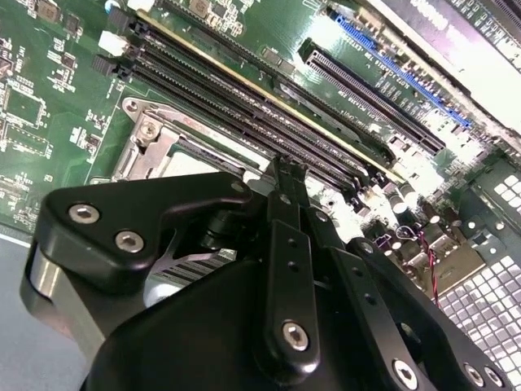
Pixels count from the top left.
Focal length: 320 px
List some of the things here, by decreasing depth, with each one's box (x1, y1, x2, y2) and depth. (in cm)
1. cylindrical capacitor: [386, 230, 402, 250]; 20.8 cm
2. cylindrical capacitor: [442, 206, 462, 227]; 20.3 cm
3. cylindrical capacitor: [422, 202, 440, 224]; 19.7 cm
4. cylindrical capacitor: [388, 192, 407, 214]; 19.4 cm
5. cylindrical capacitor: [400, 183, 418, 208]; 18.9 cm
6. red wire: [419, 232, 440, 307]; 18.8 cm
7. perforated metal panel: [440, 257, 521, 391]; 17.8 cm
8. black expansion slot: [109, 1, 396, 167]; 16.8 cm
9. green circuit board: [0, 0, 490, 232]; 16.4 cm
10. black memory slot: [140, 45, 363, 176]; 16.2 cm
11. black memory slot: [133, 66, 352, 190]; 16.0 cm
12. black memory slot: [303, 46, 445, 156]; 14.5 cm

